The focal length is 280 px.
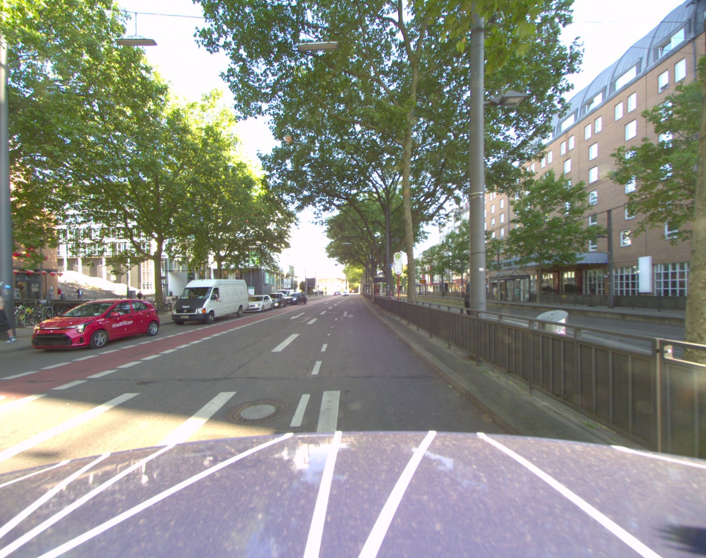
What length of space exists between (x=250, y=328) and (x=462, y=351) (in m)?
10.4

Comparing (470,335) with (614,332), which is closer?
(470,335)

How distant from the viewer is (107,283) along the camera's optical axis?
54256mm

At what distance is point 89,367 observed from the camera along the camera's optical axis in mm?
6270

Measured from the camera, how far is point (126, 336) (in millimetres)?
8941

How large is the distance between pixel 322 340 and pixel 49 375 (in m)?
6.66

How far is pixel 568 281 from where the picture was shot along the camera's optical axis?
1543 inches

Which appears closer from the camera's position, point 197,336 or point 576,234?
point 197,336

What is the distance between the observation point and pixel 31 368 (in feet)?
20.6

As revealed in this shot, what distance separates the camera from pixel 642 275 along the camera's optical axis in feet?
95.9

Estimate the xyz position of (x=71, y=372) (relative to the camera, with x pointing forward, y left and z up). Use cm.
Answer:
(585, 643, -213)

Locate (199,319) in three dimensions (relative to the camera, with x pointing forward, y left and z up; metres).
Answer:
(13.54, 7.82, -2.05)

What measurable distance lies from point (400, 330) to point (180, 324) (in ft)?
38.2

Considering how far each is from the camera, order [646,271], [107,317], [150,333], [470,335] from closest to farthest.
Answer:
[470,335] → [107,317] → [150,333] → [646,271]

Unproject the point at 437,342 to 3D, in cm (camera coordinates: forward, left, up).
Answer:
(698, -208, -160)

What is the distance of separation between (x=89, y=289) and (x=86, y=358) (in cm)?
5647

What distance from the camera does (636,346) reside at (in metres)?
8.46

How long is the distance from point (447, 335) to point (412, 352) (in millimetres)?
970

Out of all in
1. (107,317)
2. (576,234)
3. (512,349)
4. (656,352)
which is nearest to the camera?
(512,349)

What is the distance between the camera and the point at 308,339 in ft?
31.4

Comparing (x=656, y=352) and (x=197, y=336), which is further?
(x=197, y=336)

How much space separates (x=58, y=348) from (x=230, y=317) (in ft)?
39.9

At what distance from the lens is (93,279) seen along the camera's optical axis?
5558 centimetres
